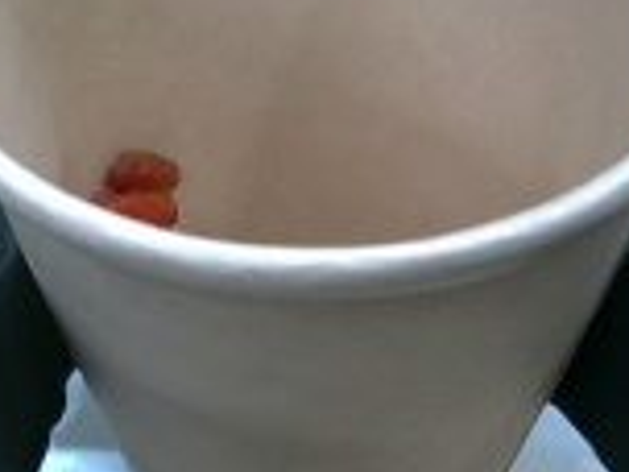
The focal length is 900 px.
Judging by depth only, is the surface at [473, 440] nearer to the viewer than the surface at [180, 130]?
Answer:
yes
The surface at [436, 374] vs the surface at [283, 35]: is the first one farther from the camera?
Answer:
no
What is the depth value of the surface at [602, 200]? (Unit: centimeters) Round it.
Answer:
5
